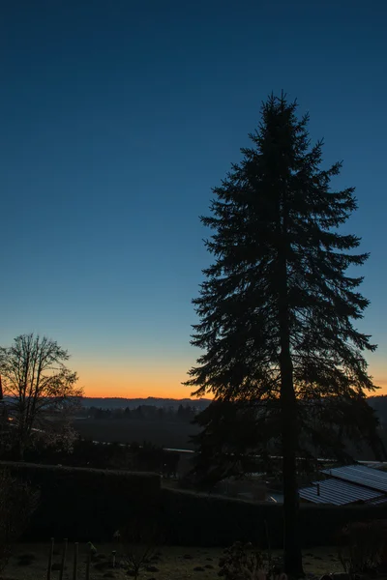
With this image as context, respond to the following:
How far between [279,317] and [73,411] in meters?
28.3

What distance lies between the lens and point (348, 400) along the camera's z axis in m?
14.7

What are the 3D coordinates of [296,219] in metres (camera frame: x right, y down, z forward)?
(3.82, -2.60, 16.34)

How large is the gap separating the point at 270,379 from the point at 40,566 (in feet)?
29.1

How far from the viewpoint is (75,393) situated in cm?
3900

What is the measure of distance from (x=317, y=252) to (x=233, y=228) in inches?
128

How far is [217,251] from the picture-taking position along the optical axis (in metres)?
16.9

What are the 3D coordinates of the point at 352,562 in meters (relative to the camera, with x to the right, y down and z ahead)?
(4.15, 7.10, 11.49)

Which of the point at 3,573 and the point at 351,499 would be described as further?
the point at 351,499

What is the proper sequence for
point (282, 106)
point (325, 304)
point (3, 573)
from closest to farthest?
1. point (3, 573)
2. point (325, 304)
3. point (282, 106)

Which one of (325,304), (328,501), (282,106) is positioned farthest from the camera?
(328,501)

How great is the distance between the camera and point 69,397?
38.4 meters

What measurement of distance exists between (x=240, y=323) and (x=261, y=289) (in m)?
1.43

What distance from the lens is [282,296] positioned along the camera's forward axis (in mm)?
14844

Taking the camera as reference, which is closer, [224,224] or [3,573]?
[3,573]

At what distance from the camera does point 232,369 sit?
14.8 meters

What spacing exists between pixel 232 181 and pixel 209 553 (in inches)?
572

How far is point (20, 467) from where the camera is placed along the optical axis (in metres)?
17.1

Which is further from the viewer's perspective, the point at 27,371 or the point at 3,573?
the point at 27,371

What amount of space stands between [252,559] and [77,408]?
1242 inches

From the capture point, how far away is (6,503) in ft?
33.3

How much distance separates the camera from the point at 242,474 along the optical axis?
1442 centimetres

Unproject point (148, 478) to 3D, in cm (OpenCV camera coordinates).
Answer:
(-190, 795, 1862)
